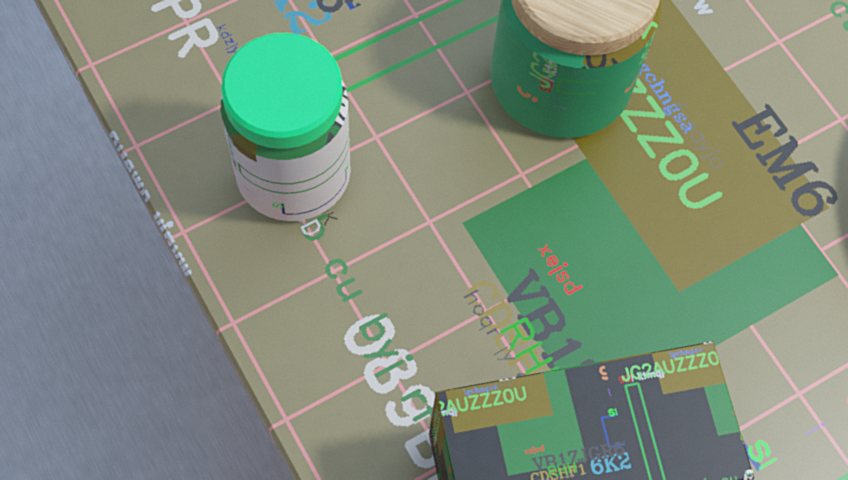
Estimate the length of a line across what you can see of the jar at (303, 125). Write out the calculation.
Actual size ~ 5.9 cm
Edge pixels: (224, 129), (348, 124)
Size in pixels = sqrt((348 - 224)**2 + (129 - 124)**2) = 124 px
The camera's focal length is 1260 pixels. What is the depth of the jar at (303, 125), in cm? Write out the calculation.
Depth = focal length * actual size / size in pixels = 1260 * 5.9 / 124 = 60.0 cm
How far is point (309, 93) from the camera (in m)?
0.585
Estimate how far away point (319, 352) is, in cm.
63.6
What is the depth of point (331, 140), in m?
0.598
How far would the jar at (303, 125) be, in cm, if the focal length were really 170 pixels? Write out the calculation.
Depth = focal length * actual size / size in pixels = 170 * 5.9 / 124 = 8.1 cm
